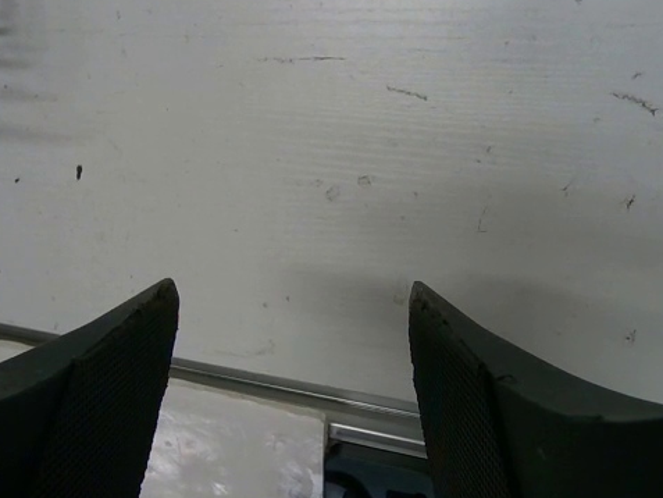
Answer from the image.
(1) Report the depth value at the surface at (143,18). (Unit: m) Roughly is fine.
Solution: 0.23m or so.
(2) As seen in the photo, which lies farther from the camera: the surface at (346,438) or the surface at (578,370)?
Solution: The surface at (346,438) is deeper.
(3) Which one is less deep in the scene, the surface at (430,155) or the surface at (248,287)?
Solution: Should be the surface at (430,155).
